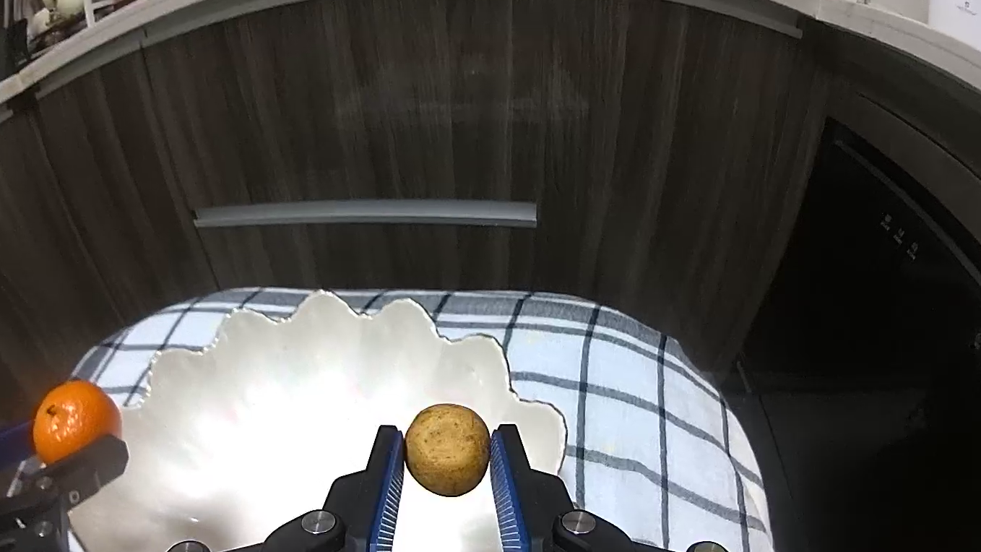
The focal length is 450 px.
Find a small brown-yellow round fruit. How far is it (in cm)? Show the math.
Position in the image: (446, 441)
Edge pixels: (447, 404), (447, 496)
Span in pixels = 496 − 404 = 92 px
Actual span ≈ 2.6 cm
Distance from the camera = focal length × actual span ÷ span in pixels = 450 × 2.6 ÷ 92 = 12.7 cm
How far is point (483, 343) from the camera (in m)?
0.258
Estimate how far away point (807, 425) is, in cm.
46.7
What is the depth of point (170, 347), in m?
0.357
